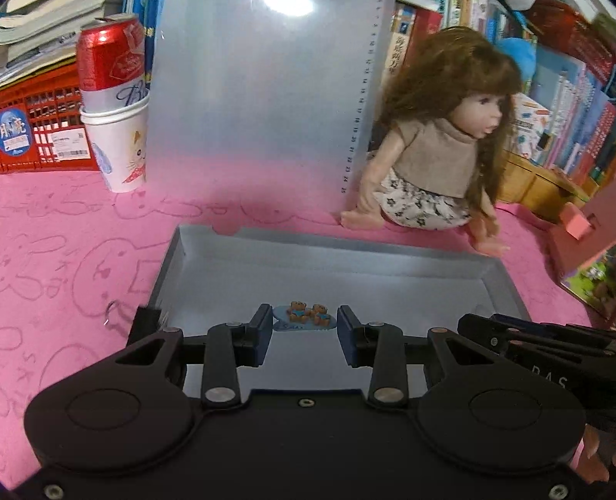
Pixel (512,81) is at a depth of 7.9 in.
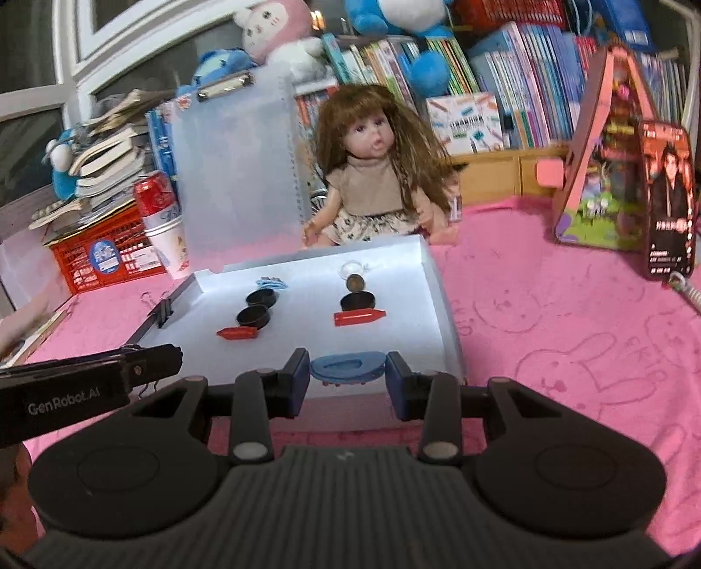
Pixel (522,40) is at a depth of 15.4 in.
